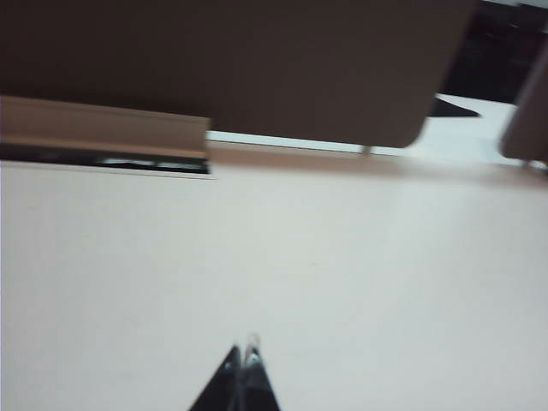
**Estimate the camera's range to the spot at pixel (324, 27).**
61.2 centimeters

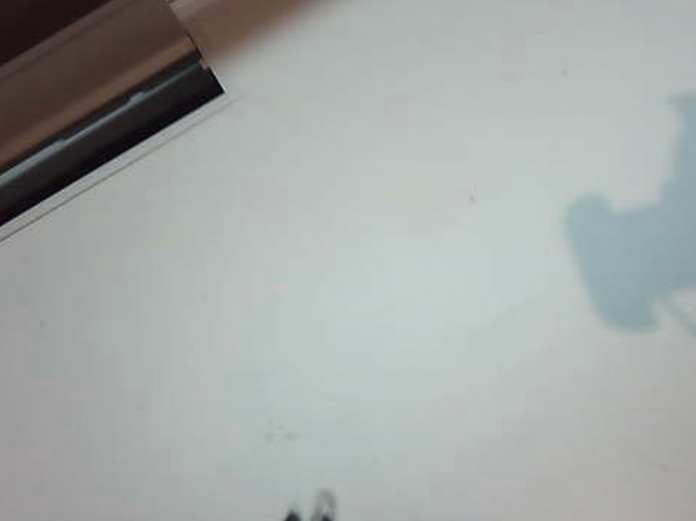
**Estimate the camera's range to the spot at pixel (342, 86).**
52.5 centimeters

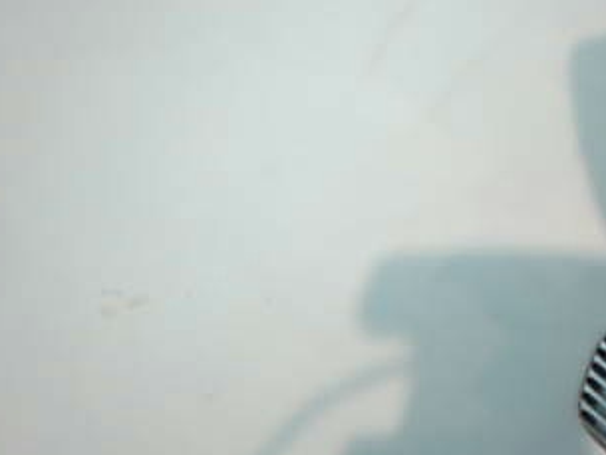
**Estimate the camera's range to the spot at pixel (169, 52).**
35.8 centimeters

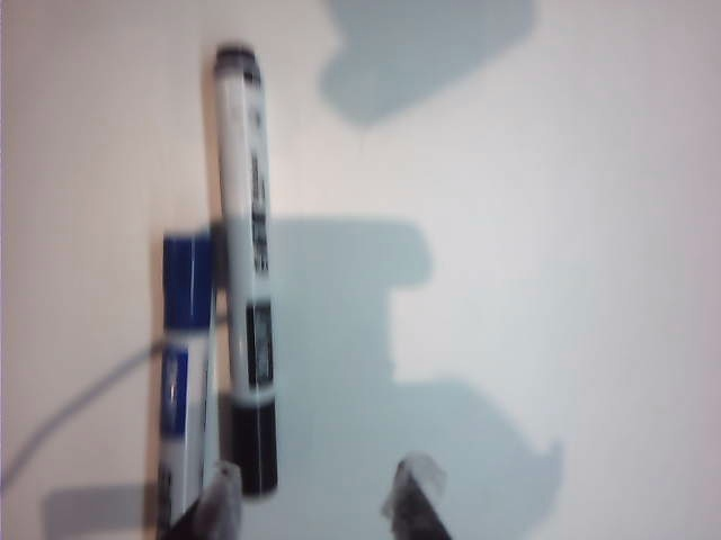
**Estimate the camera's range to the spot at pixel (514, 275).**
20.2 centimeters

